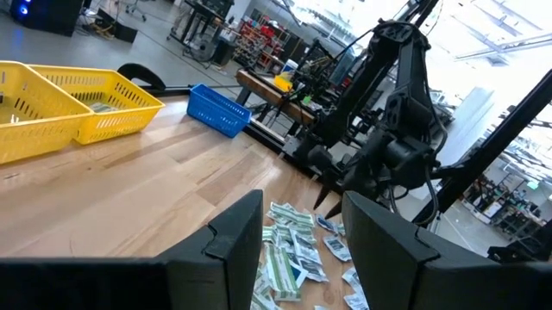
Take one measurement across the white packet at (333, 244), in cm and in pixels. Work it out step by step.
Real size ~ 5.5 cm
Edge pixels: (326, 236), (348, 260)
Size in pixels = sqrt((348 - 326)**2 + (260 - 236)**2) = 33 px
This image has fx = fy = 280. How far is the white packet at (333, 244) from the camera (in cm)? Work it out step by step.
Depth = focal length * real size / size in pixels = 280 * 5.5 / 33 = 46.7 cm
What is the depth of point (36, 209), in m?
0.253
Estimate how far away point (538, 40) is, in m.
3.379
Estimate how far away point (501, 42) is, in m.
3.608
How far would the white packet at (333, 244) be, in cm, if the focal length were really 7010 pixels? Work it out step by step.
Depth = focal length * real size / size in pixels = 7010 * 5.5 / 33 = 1168.3 cm
